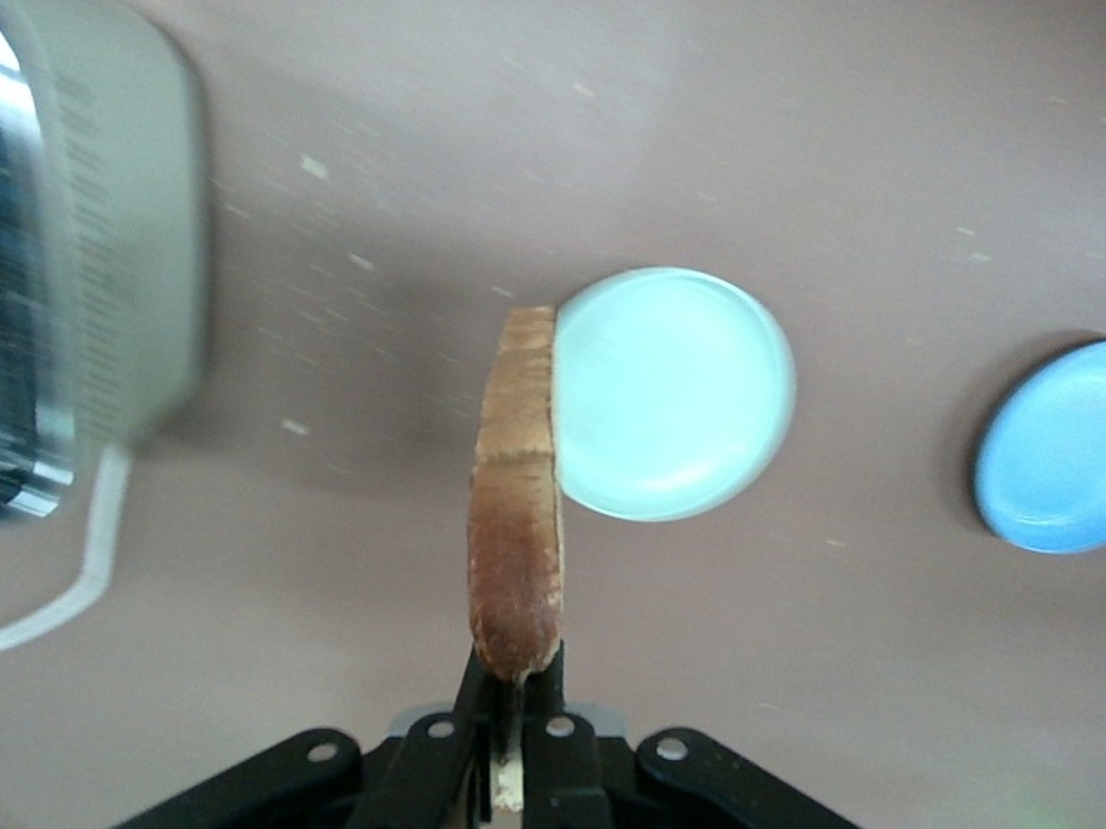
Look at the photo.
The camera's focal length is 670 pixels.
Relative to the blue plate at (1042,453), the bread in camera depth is closer.
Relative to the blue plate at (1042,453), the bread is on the left in the image.
